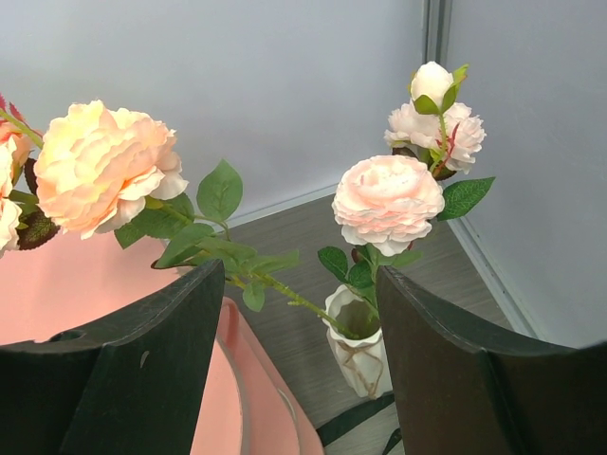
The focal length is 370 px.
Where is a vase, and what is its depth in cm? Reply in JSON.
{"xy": [361, 357], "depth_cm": 38.8}
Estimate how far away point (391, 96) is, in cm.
68.6
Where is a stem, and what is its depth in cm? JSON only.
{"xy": [20, 125], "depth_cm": 19.5}
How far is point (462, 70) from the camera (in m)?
0.228
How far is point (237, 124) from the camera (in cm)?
65.5
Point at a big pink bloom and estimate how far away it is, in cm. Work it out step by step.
Position in the image: (389, 196)
Edge pixels: (342, 233), (429, 173)
Apparent size = √((429 − 342)² + (233 − 173)²) = 106 px
Real size ≈ 7.8 cm
Distance = focal length × real size ÷ apparent size = 370 × 7.8 ÷ 106 = 27.2 cm
